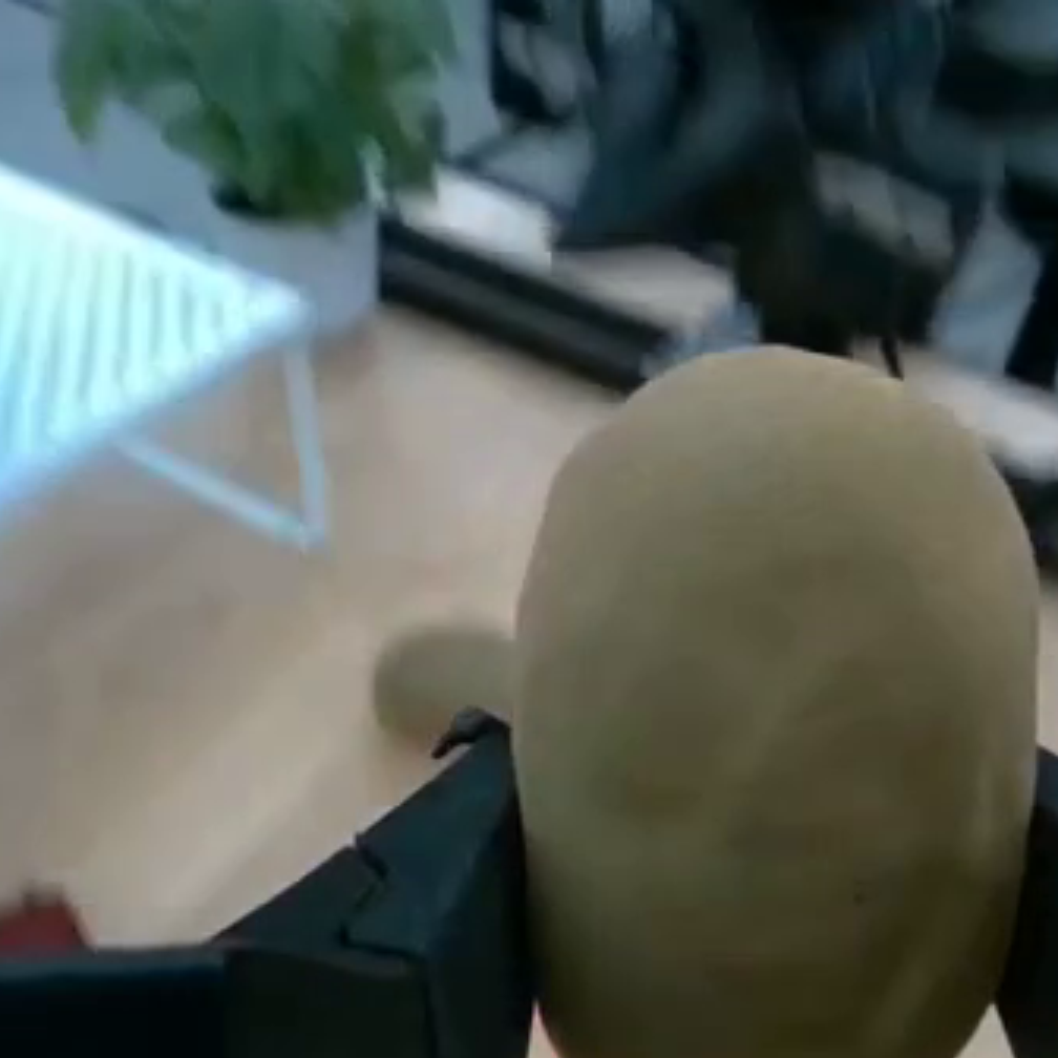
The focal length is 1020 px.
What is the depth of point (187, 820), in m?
0.396
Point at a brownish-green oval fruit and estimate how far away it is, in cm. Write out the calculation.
Position in the image: (773, 697)
Edge pixels: (514, 736), (1031, 745)
Span in the image = √((1031 − 514)² + (745 − 736)²) = 517 px
Physical span ≈ 4.3 cm
Distance = focal length × physical span / span in the image = 1020 × 4.3 / 517 = 8.5 cm
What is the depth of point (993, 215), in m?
0.302
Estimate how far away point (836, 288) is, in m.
0.326
